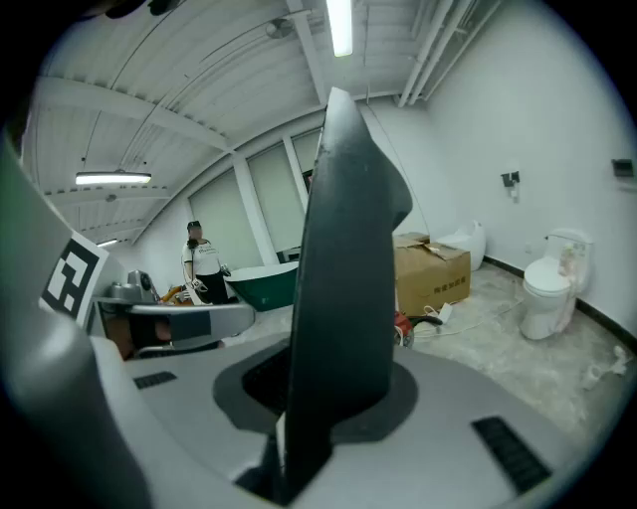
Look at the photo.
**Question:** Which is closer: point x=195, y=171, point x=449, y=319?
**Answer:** point x=449, y=319

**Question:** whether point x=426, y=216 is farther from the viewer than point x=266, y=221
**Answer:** no

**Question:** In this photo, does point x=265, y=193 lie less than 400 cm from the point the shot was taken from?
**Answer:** yes

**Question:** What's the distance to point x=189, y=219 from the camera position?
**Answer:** 262 cm

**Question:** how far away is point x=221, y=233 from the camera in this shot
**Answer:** 266 cm

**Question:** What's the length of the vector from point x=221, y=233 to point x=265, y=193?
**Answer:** 123 cm

